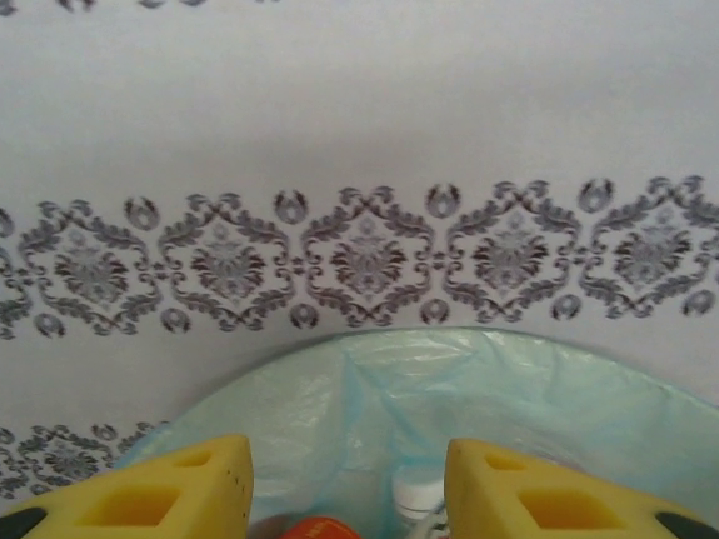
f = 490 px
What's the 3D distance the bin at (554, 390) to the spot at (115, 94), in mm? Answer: roughly 212mm
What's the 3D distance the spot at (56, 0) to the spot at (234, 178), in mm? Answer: roughly 77mm
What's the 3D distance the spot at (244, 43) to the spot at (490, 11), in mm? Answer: roughly 80mm
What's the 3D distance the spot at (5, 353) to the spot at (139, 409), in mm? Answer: roughly 70mm
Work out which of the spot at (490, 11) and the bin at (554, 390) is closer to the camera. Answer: the spot at (490, 11)
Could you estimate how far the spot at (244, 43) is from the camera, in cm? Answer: Depth: 16.1cm.
